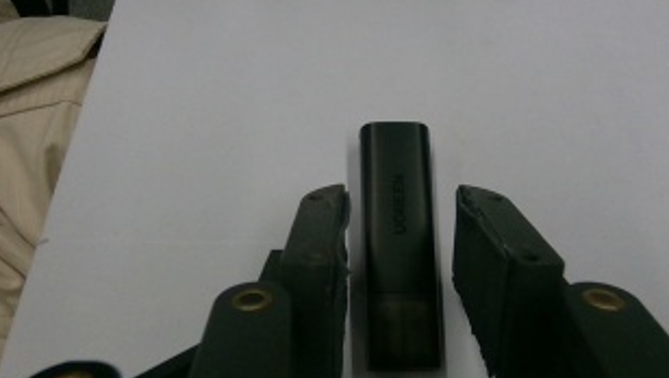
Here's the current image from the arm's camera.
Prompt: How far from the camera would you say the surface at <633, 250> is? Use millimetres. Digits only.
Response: 115

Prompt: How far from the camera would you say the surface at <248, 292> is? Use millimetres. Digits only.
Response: 69

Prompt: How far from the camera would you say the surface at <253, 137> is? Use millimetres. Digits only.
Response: 136

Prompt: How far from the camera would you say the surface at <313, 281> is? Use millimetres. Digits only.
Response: 70

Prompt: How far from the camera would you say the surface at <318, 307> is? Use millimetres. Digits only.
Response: 71

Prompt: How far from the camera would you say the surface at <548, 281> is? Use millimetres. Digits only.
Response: 66

